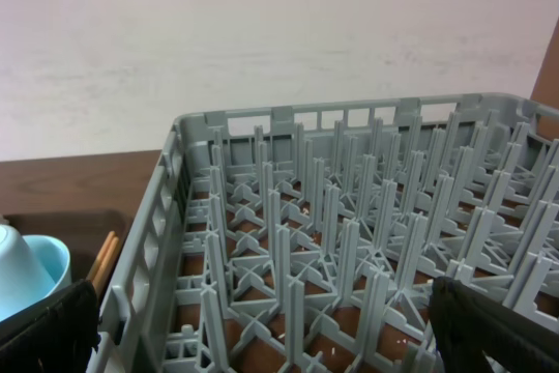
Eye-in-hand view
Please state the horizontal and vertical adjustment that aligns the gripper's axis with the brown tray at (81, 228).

The gripper should go 21.9 cm to the left and 14.9 cm down.

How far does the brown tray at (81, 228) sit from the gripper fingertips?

About 38.5 cm straight-line.

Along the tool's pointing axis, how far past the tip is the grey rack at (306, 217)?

Something like 27.1 cm.

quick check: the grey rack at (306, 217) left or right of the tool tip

Right, I think.

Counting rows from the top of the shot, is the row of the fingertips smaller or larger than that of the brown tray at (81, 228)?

The row number is larger for the fingertips.

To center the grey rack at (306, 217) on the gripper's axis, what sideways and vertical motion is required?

To center the grey rack at (306, 217) on the tool axis, the gripper moves 5.7 cm to the right and 12.6 cm down.

